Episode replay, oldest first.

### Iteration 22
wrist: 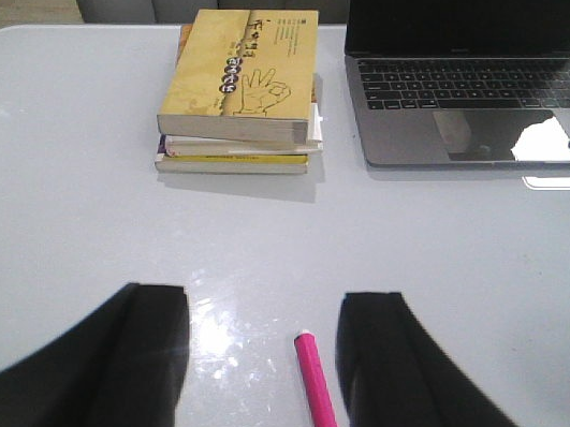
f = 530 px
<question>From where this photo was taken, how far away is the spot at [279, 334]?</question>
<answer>16.3 inches.</answer>
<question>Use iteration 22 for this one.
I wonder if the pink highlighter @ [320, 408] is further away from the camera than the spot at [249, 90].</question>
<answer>No.</answer>

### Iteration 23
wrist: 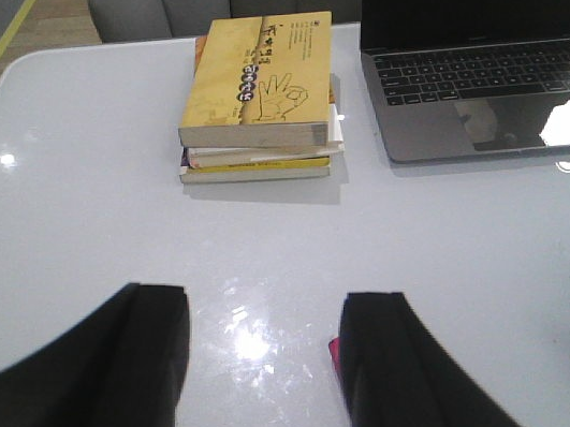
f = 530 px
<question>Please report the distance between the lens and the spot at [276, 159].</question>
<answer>20.8 inches.</answer>
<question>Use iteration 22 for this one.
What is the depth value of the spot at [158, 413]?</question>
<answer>3.2 inches.</answer>
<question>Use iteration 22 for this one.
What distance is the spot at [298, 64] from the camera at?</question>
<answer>21.6 inches.</answer>
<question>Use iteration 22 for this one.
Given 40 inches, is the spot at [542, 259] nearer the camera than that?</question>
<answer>Yes.</answer>
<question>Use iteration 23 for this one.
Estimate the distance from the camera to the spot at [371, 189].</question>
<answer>20.5 inches.</answer>
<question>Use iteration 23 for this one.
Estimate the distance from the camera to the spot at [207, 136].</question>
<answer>20.0 inches.</answer>
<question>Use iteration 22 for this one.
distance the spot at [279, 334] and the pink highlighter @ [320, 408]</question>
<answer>2.7 inches.</answer>
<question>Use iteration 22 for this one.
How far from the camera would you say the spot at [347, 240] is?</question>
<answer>18.9 inches.</answer>
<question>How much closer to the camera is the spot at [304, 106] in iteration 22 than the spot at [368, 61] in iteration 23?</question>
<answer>6.4 inches.</answer>
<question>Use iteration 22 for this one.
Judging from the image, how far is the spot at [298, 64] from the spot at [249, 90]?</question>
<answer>2.6 inches.</answer>
